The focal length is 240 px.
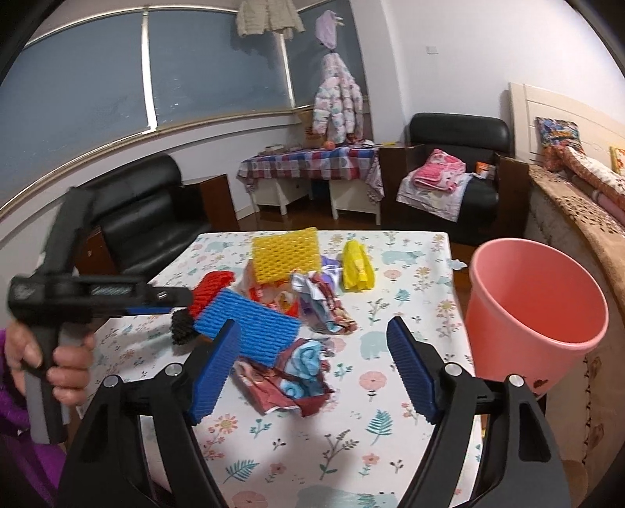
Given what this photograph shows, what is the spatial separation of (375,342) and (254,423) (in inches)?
5.51

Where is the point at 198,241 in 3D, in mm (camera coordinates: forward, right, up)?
(507, -264, 37)

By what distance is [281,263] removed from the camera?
27.8cm

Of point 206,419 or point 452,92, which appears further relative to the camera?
point 452,92

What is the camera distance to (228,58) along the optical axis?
1.532 m

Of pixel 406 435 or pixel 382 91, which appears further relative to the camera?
pixel 382 91

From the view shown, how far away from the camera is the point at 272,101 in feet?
6.899

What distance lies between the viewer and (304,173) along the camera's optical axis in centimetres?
171.7

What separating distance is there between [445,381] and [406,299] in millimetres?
219

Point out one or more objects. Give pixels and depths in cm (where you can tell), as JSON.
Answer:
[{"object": "floral tablecloth", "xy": [391, 449], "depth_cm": 12.6}, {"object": "crumpled printed wrapper", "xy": [289, 379], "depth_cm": 17.5}, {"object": "pink plastic bucket", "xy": [535, 309]}]

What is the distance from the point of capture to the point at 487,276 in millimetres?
280

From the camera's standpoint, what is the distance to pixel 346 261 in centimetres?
32.8

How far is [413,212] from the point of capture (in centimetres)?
134.1

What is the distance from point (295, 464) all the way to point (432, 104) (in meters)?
2.162

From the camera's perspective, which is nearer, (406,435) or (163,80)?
(406,435)

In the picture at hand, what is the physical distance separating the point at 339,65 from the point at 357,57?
449 millimetres

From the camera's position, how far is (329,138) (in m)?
1.699

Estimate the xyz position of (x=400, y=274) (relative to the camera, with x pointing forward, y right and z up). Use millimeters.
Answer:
(316, 119, -24)
